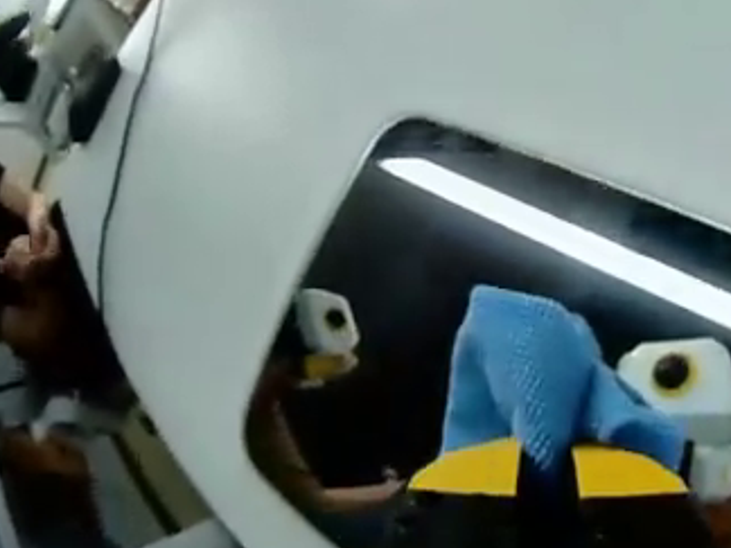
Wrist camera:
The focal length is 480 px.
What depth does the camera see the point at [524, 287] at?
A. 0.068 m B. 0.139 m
B
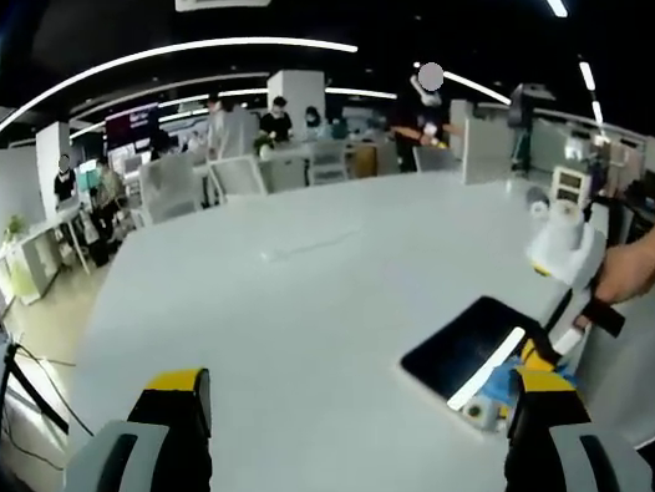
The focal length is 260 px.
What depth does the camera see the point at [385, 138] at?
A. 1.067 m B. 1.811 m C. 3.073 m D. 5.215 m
D
